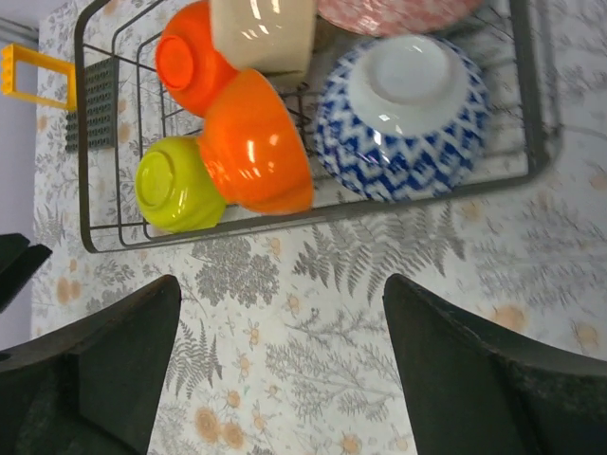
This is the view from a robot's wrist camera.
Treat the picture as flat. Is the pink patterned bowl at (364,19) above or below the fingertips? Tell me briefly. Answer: The pink patterned bowl at (364,19) appears above the fingertips in the picture.
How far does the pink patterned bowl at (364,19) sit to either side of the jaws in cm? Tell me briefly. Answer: 4.9 cm to the right, more or less.
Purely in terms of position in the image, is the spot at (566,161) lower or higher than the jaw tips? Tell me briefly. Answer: In the image, the spot at (566,161) appears higher than the jaw tips.
